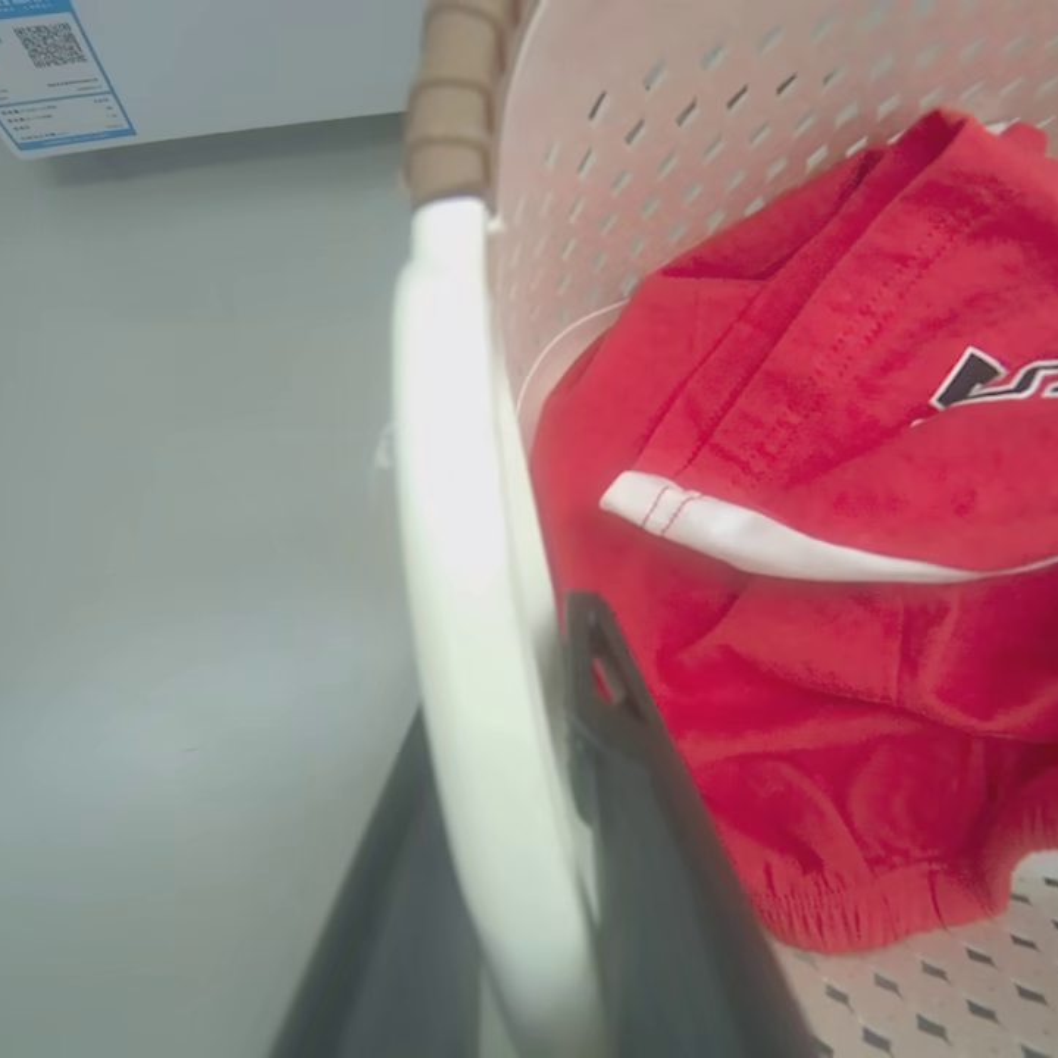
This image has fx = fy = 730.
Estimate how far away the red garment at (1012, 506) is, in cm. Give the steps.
Physical span ~ 16.7 cm
Endpoints: (1003, 135), (1022, 856)
Span in pixels = sqrt((1022 - 1003)**2 + (856 - 135)**2) = 721 px
Depth = focal length * physical span / span in pixels = 730 * 16.7 / 721 = 16.9 cm
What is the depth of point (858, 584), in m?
0.172
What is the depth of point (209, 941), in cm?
27.3
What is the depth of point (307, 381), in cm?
44.5
